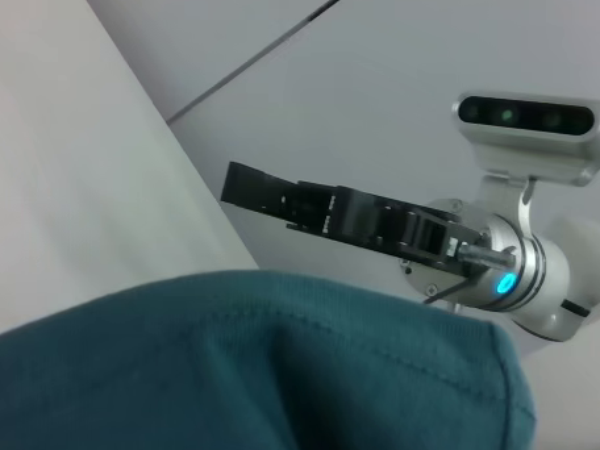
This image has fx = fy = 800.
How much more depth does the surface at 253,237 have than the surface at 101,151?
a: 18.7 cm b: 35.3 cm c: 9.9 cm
a
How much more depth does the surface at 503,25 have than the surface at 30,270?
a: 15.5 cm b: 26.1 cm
b
